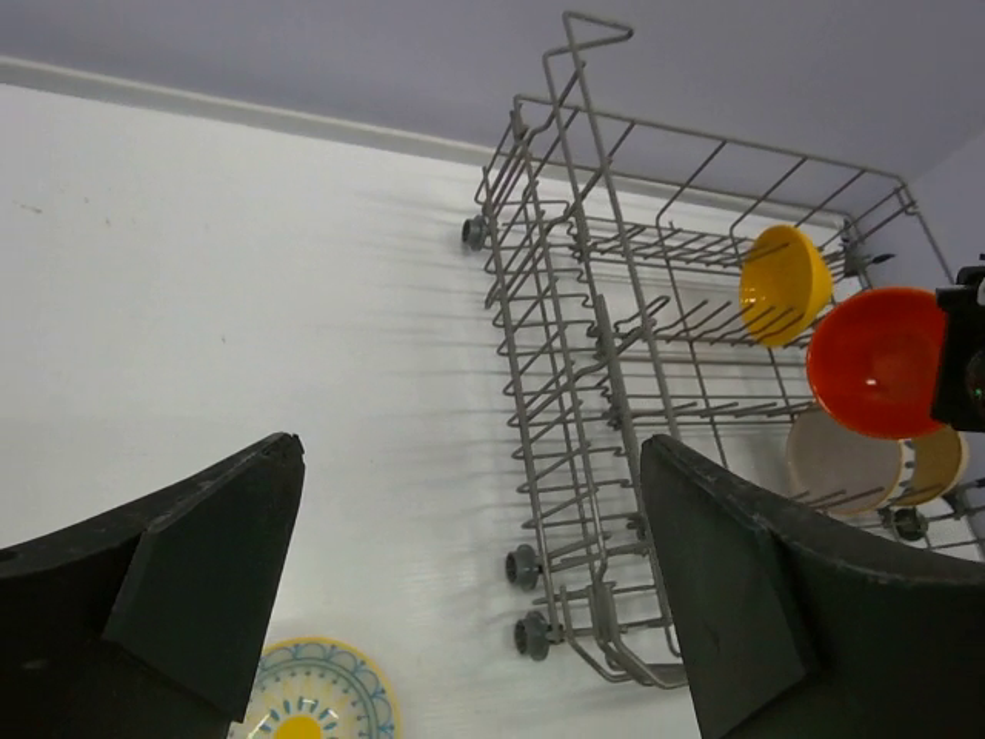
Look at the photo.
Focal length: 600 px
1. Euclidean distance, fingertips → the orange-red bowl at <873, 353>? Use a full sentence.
The separation between the fingertips and the orange-red bowl at <873, 353> measures 45 centimeters.
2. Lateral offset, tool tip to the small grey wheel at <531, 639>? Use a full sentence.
I need to move sideways to line up with the small grey wheel at <531, 639>, and the move is 3 centimeters right.
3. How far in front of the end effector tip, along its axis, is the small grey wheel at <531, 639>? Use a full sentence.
Along the gripper's pointing direction, the small grey wheel at <531, 639> lies ahead of the fingertips by 5 centimeters.
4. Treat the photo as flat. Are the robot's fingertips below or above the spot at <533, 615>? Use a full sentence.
In the photo, the robot's fingertips are above the spot at <533, 615>.
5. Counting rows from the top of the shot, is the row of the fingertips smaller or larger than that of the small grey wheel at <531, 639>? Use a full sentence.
The row number is smaller for the fingertips.
